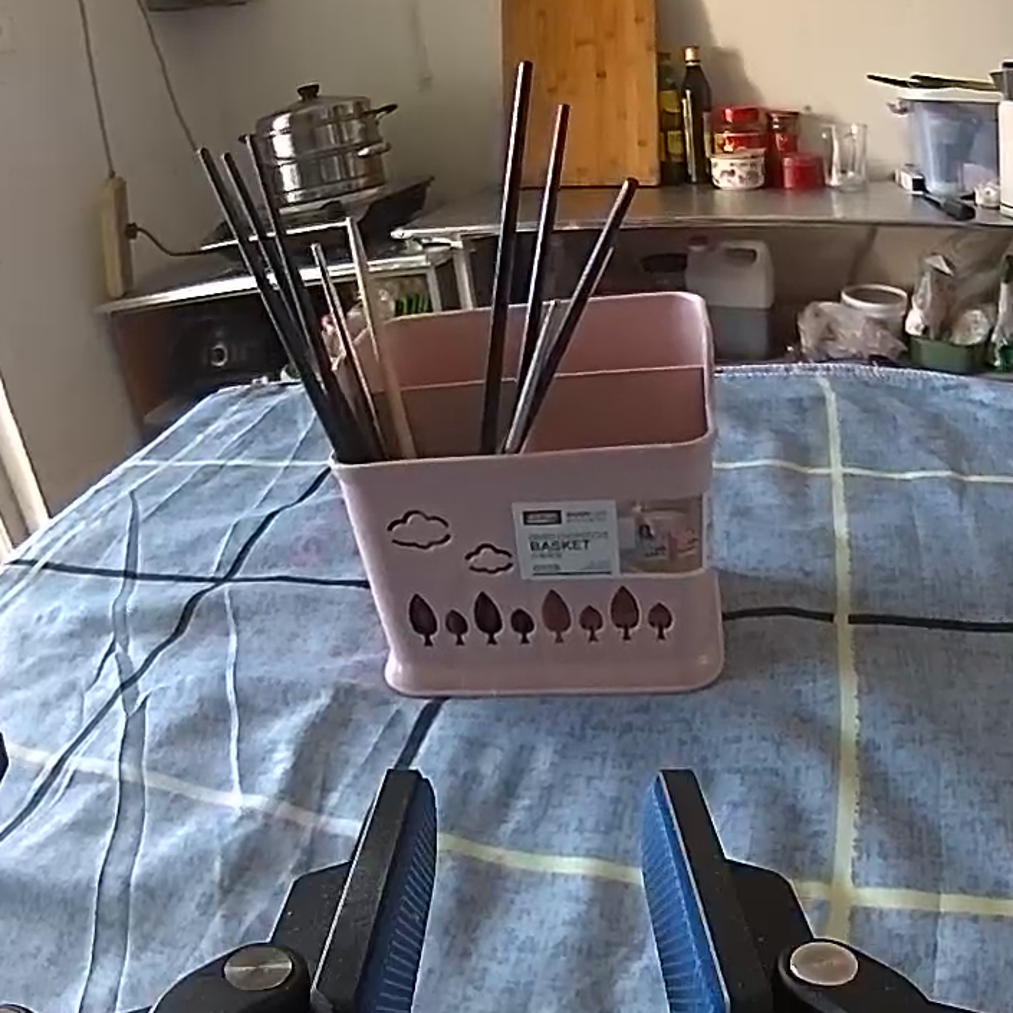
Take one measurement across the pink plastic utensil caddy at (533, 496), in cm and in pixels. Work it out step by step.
Actual size ≈ 13.9 cm
Edges: (346, 504), (708, 490)
Apparent size = √((708 − 346)² + (504 − 490)²) = 362 px
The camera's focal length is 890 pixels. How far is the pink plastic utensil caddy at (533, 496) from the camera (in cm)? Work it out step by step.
Distance = focal length × actual size / apparent size = 890 × 13.9 / 362 = 34.2 cm
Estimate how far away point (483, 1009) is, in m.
0.245
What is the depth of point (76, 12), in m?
1.274
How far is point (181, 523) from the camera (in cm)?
55.2
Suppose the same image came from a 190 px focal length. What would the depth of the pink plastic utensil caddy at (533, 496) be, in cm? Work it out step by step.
Distance = focal length × actual size / apparent size = 190 × 13.9 / 362 = 7.3 cm
